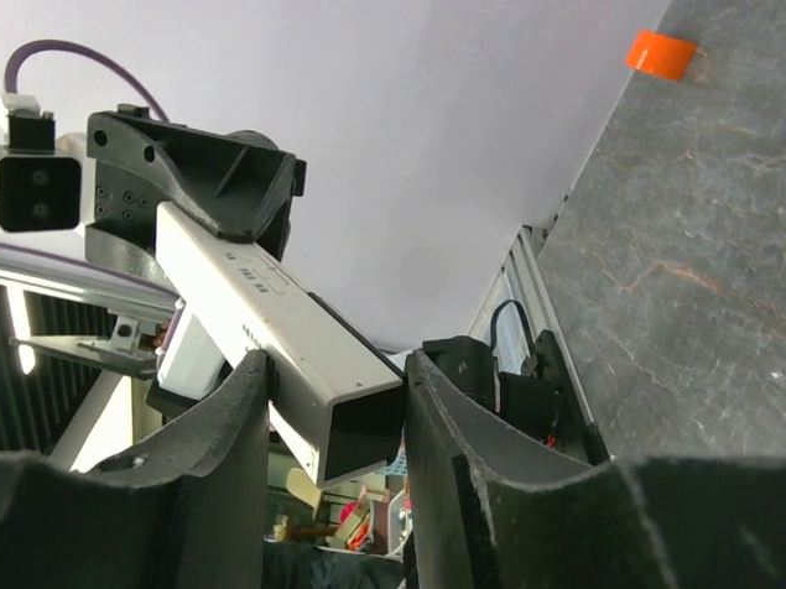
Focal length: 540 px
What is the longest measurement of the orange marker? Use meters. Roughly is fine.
approx. 0.05 m
